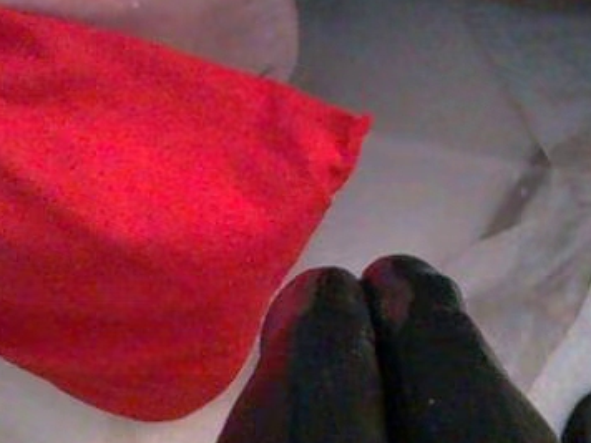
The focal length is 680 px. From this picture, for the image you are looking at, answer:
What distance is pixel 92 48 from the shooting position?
0.348 metres

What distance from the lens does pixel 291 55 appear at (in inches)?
18.89

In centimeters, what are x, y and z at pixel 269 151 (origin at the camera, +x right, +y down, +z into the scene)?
(-1.3, -3.5, 34.2)

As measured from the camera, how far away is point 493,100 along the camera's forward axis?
0.644m

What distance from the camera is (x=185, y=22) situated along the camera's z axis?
14.15 inches

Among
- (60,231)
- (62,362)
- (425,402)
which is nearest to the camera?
(425,402)

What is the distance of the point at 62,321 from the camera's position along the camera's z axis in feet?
1.303

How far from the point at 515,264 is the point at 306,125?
0.368m

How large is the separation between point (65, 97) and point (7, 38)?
0.134 ft

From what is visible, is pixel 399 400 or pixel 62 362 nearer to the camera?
pixel 399 400

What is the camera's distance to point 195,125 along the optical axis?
34.5 centimetres

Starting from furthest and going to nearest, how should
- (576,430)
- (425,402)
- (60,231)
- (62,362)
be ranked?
(576,430)
(62,362)
(60,231)
(425,402)

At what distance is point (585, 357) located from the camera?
2.057ft

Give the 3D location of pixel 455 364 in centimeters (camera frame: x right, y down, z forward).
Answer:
(1.6, 1.5, 6.8)

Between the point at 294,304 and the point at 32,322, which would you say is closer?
the point at 294,304

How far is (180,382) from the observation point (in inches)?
18.76

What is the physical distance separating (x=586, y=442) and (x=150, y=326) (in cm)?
42.2

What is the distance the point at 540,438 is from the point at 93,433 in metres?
0.610

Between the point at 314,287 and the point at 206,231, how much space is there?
262 mm

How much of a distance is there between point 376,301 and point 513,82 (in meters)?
0.612

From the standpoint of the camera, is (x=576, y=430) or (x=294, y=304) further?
(x=576, y=430)

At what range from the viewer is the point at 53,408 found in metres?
0.612

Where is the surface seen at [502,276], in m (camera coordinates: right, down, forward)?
(0.196, 0.052, 0.631)
